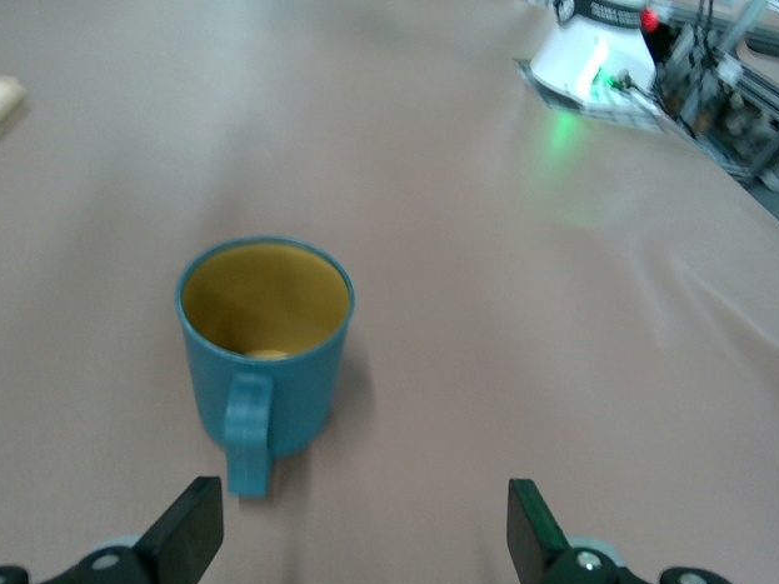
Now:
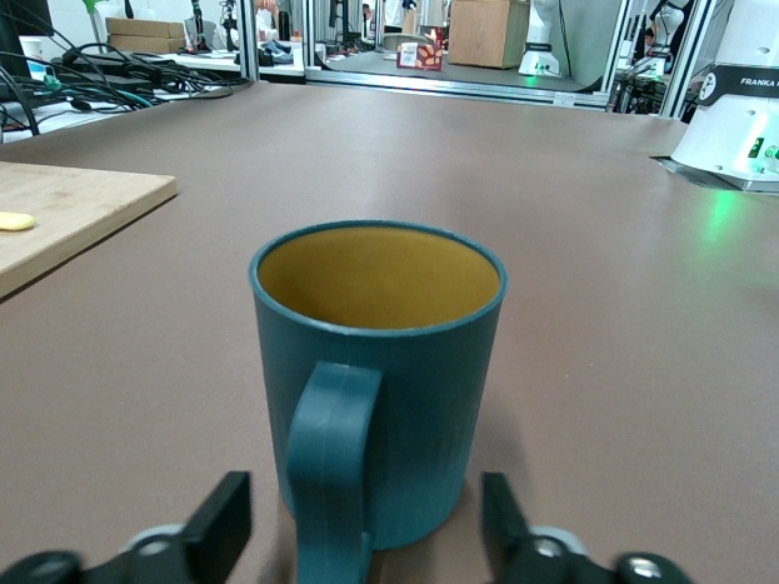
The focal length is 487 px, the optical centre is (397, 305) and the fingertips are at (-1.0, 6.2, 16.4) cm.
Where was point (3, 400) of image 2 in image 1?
out of view
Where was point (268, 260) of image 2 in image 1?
[187, 284]
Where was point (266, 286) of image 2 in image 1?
[188, 312]
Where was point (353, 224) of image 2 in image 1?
[246, 242]
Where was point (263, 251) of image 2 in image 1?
[183, 276]
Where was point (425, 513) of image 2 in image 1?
[304, 432]
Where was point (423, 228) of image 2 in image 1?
[298, 246]
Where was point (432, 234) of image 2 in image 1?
[304, 250]
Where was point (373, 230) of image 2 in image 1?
[261, 247]
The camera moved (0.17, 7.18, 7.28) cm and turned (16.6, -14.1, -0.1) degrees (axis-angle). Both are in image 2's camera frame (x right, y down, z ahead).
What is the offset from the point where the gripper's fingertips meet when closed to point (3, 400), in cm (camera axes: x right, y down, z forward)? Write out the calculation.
Same point in image 1: out of view, so can't triangulate
Depth by eye ≈ 22.1 cm
Right of the camera ≈ -18.2 cm
Down from the camera ≈ 4.4 cm
From the fingertips = (right, down, depth) - fingertips = (-18.2, 4.4, 22.1) - (-1.0, 6.2, 16.4) = (-17.2, -1.8, 5.7) cm
Would closing now pinch that exact spot? no
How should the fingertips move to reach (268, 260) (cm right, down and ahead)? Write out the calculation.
Same point in image 1: (187, 284)
Lens distortion: small
With the camera's turn undone = (187, 284) rotated by (-16.6, 14.1, 0.1) degrees = (315, 424)
Shift in y = 424 - 260 = 164 px
Pixels from centre = 424 - 305 = 119 px
Depth = (focal length × move down - pixels from centre × move ahead) / shift = (487 × 7.18 - 119 × 7.28) / 164 = (3496.66 - 866.32) / 164 = 2630.34 / 164 = 16.0 cm
Right of the camera = (x - centre x) × depth / focal length = (268 - 397) × 16.0 / 487 = -4.2 cm
Down from the camera = (y - centre y) × depth / focal length = (260 - 305) × 16.0 / 487 = -1.5 cm
From the fingertips = (right, down, depth) - fingertips = (-4.2, -1.5, 16.0) - (-1.0, 6.2, 16.4) = (-3.2, -7.7, -0.4) cm
Would closing now pinch that exact spot? no
